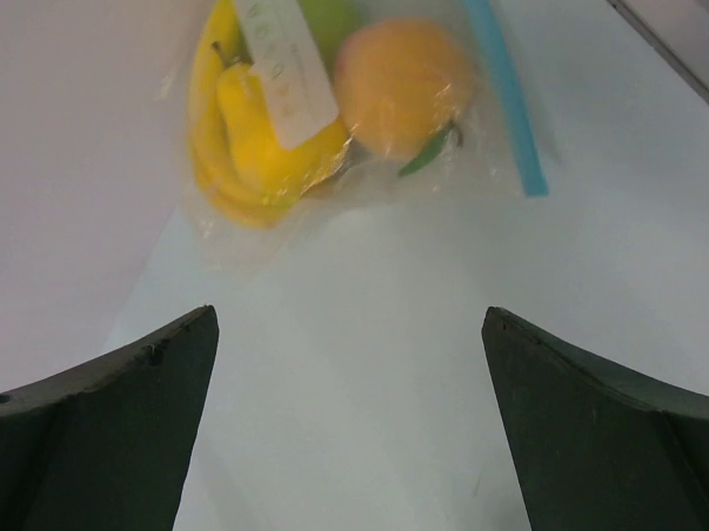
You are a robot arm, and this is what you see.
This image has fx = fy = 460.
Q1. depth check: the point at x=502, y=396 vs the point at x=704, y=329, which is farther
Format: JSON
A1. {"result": "point at x=704, y=329"}

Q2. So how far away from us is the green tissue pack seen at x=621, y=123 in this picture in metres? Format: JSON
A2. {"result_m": null}

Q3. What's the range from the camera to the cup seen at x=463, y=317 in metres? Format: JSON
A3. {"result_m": null}

